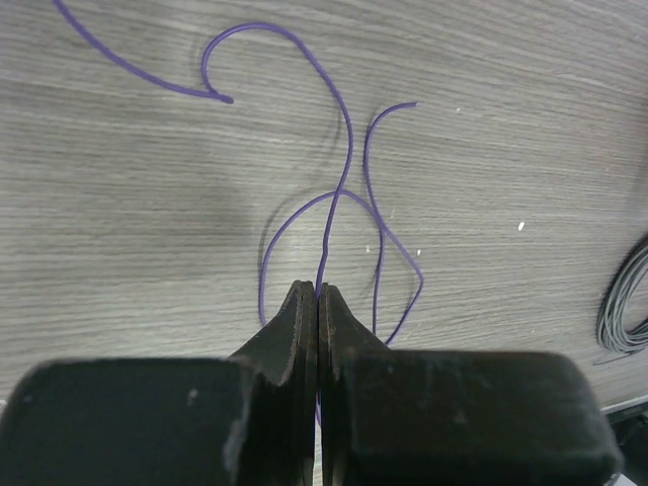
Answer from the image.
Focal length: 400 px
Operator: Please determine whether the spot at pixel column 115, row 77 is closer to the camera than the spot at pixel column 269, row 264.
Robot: Yes.
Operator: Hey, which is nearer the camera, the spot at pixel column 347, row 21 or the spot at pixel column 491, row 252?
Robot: The spot at pixel column 347, row 21.
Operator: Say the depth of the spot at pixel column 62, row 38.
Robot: Roughly 128 millimetres.
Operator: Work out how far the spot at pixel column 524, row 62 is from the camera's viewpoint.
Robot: Roughly 211 millimetres.
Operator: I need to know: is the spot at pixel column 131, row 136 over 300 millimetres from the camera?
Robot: No.
